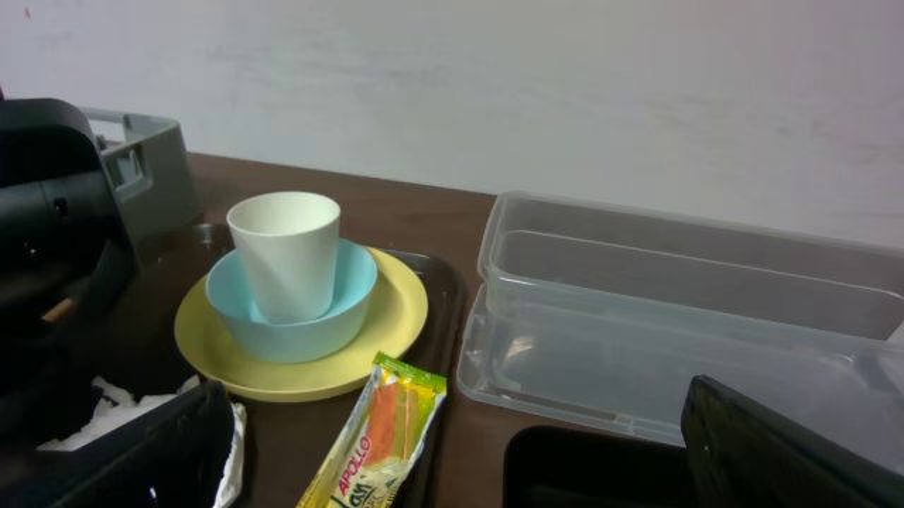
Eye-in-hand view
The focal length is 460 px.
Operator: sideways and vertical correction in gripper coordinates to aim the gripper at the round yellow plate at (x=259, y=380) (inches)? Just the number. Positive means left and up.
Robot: (+5.0, -5.2)
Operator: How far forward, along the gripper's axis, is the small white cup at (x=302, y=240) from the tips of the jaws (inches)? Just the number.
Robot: 7.9
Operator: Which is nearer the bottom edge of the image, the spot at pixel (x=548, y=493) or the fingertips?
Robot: the spot at pixel (x=548, y=493)
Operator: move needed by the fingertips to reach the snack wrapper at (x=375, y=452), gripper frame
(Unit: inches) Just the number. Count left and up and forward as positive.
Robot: (+1.6, -5.2, +4.4)
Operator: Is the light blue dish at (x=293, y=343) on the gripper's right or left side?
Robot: left
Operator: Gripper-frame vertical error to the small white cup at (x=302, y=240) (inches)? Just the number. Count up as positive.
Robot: -1.8
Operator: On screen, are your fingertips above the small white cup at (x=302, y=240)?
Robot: no
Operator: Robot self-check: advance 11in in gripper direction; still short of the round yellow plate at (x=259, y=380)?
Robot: no
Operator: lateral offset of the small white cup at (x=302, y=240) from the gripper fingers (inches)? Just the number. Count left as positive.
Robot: +3.8
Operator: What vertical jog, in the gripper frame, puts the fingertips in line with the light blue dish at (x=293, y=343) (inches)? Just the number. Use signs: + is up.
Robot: -4.2
